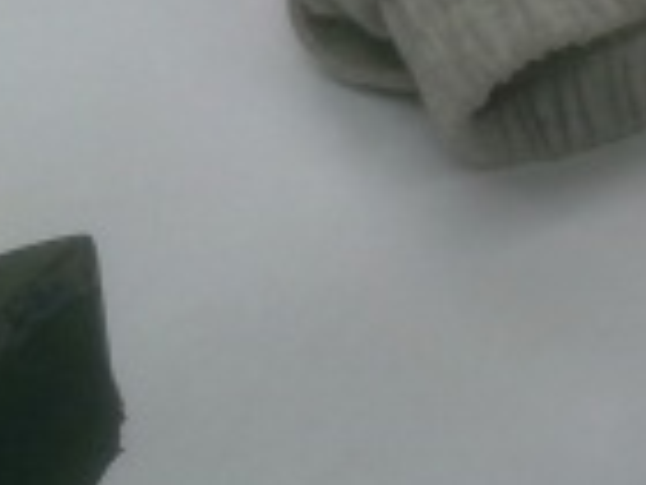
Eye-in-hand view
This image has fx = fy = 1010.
### distance the point at [159, 284] and the point at [66, 34]
(Unit: millimetres) Just the number.
94

### Range to the point at [159, 284]? (Unit: millimetres) Just the number.
203

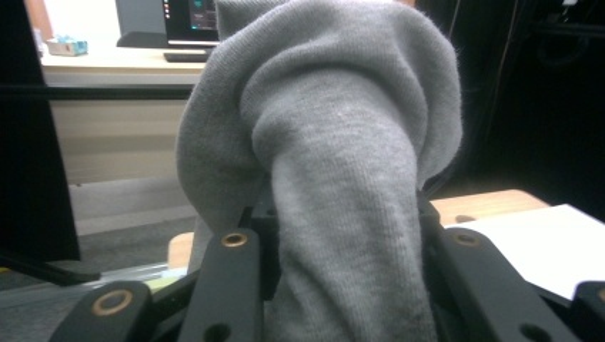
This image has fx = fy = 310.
### distance the point at [283, 153] and the point at [82, 232]
(Unit: millimetres) Just the number.
1594

### Range to the point at [139, 74]? (Unit: millimetres) Just the number.
1153

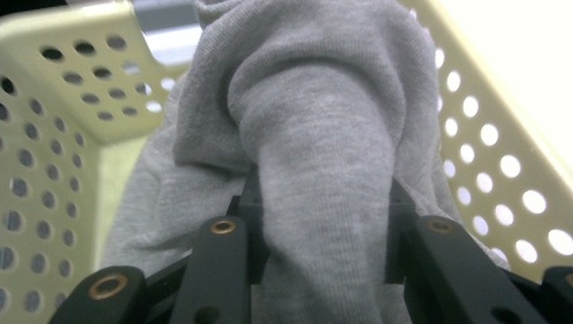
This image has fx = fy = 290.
### distance the point at [233, 49] and the point at [188, 197]
(Unit: millimetres) Just the number.
50

### Range to the point at [312, 236]? (Unit: millimetres) Just the number.
71

